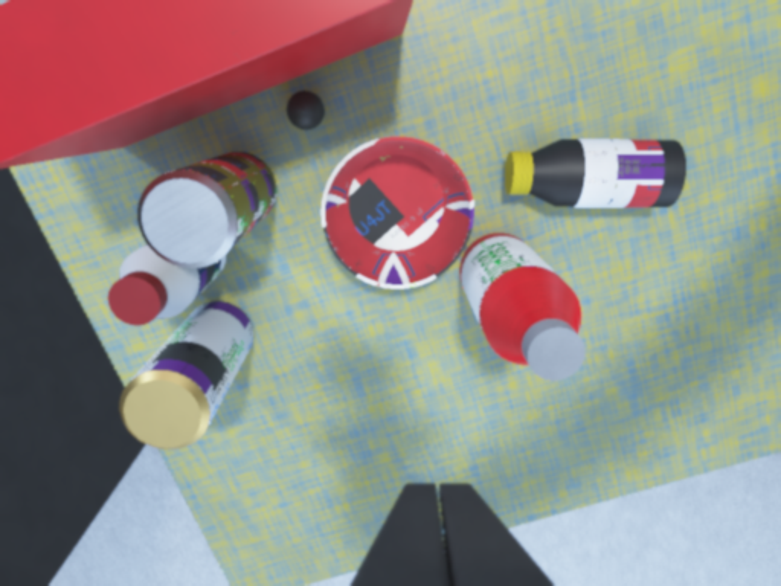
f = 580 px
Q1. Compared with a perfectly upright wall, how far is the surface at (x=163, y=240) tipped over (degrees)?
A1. 90 deg

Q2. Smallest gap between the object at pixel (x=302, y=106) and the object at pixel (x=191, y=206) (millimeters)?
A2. 35mm

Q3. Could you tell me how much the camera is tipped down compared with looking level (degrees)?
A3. 72 deg

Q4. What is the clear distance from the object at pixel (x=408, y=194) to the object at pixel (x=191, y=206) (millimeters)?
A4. 38mm

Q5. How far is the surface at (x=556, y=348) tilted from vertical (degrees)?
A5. 90 deg

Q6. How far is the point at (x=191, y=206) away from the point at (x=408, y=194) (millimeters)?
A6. 178mm

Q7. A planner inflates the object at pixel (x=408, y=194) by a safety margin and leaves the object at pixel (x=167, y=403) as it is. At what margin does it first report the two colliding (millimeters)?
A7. 96mm

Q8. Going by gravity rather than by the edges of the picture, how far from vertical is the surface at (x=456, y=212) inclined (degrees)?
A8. 17 deg

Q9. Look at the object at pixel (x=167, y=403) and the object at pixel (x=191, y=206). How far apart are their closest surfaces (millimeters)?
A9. 64mm

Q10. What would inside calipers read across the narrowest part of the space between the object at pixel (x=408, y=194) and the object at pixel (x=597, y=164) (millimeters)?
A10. 31mm

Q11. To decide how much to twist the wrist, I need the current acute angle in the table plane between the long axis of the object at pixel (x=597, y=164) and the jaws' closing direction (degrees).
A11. 0 deg

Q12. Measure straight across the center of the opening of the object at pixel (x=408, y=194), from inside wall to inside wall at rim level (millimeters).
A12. 98mm

